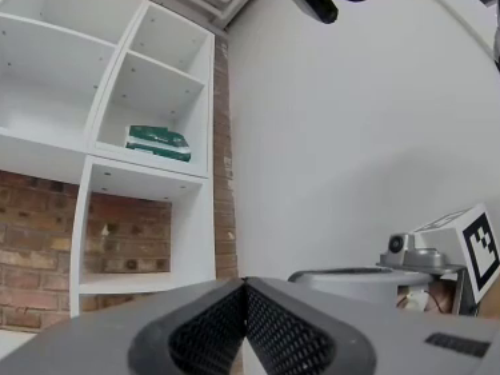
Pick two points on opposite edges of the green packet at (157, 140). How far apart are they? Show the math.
Actual size ≈ 15.7 cm
Endpoints: (126, 134), (188, 147)
Apparent size = √((188 − 126)² + (147 − 134)²) = 63 px
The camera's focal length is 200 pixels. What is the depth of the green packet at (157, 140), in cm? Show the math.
Distance = focal length × actual size ÷ apparent size = 200 × 15.7 ÷ 63 = 49.8 cm
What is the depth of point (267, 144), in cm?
86.4
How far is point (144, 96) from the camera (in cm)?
64.7
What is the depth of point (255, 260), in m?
0.789
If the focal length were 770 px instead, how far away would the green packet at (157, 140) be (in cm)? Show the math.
Distance = focal length × actual size ÷ apparent size = 770 × 15.7 ÷ 63 = 191.9 cm
